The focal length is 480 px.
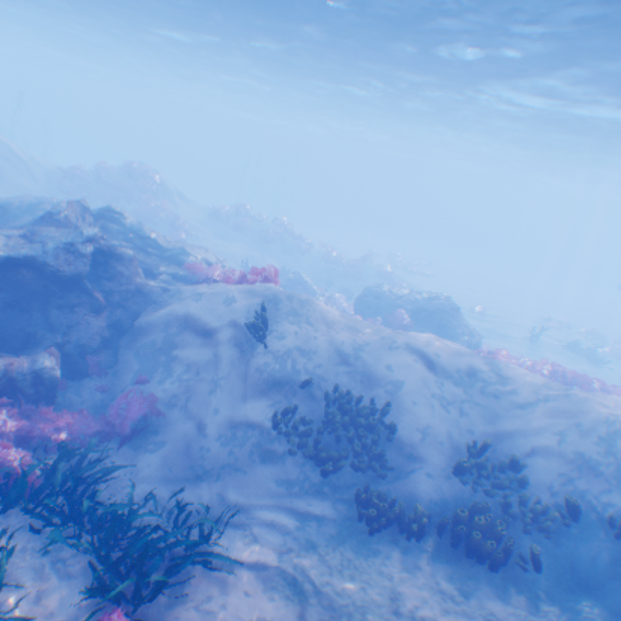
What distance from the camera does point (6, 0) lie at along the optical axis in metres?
31.3

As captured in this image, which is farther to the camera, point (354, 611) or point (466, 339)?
point (466, 339)

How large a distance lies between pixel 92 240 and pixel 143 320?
2.49 meters

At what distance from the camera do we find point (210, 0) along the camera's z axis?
22.1 m

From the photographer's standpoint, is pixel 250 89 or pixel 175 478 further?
pixel 250 89

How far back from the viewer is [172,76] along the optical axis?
50700 mm

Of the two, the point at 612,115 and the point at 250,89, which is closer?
the point at 612,115

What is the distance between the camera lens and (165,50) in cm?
3690

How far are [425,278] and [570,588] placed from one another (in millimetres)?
38054

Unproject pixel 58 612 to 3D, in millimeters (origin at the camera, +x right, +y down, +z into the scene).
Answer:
(-3542, 4240, 6239)

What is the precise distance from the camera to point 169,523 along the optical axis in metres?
8.41

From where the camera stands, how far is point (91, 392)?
11.0 meters

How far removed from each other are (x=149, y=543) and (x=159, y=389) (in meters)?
4.27

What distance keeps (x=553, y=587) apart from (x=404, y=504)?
2.73 meters

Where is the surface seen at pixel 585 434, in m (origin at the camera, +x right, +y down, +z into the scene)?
(5.59, 2.60, 10.74)

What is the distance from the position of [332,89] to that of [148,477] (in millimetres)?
35226

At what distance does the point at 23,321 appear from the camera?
10644 mm

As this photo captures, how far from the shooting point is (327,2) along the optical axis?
19.3 meters

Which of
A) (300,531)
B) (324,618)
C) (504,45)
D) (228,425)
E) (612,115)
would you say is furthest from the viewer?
(612,115)

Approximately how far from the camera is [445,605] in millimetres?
7747

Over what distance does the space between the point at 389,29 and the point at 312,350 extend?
15965mm

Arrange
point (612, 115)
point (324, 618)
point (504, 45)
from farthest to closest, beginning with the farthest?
point (612, 115), point (504, 45), point (324, 618)

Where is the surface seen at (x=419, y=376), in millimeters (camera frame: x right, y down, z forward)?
(2530, 1600, 11963)
